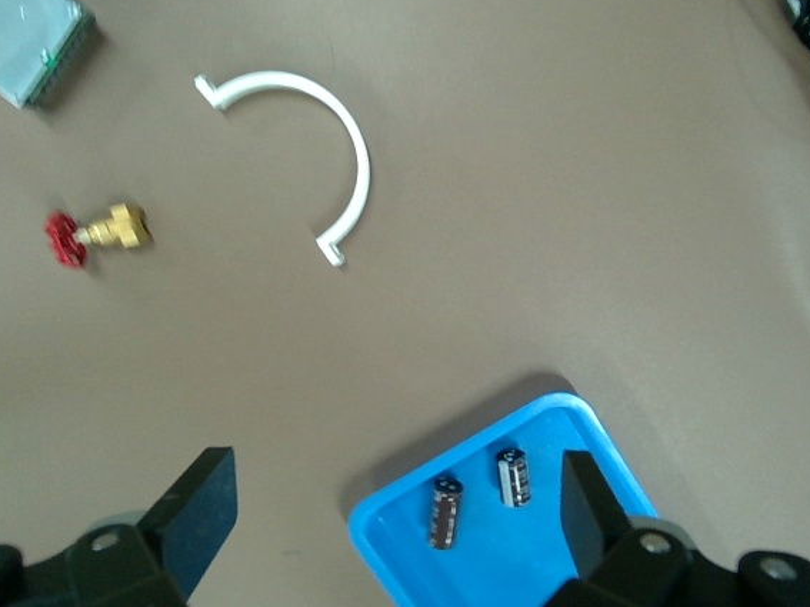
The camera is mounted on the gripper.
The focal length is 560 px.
What is the two-direction offset between the gripper axis and the white curved clip seen at (220, 96)?
[1] 17.3 cm right / 18.4 cm up
[2] 17.3 cm right / 18.4 cm down
[3] 17.3 cm left / 18.4 cm down
[4] 17.3 cm left / 18.4 cm up
-> 4
How far is the electrolytic capacitor seen at (512, 460) laterally from where the fingertips are?
[1] 8.5 cm left
[2] 8.5 cm right
-> 2
What forward advance puts the fingertips level with the electrolytic capacitor seen at (512, 460)?
[1] 49.9 cm
[2] 35.4 cm
-> 2
How far does the TCP still need to travel forward to reach the level of the white curved clip seen at (220, 96)?
[1] 32.8 cm
[2] 20.8 cm
-> 1
